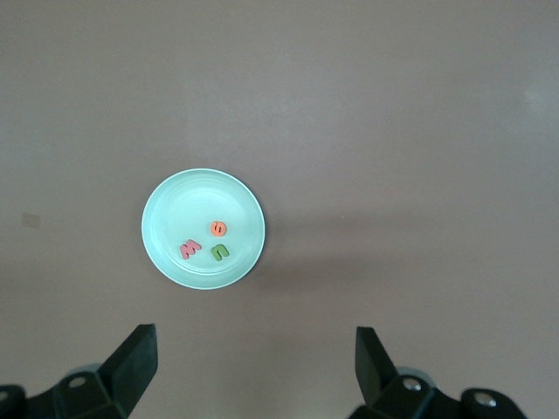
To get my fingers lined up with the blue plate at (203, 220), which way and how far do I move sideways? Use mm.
left by 116 mm
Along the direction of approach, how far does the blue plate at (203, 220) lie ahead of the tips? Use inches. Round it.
16 in
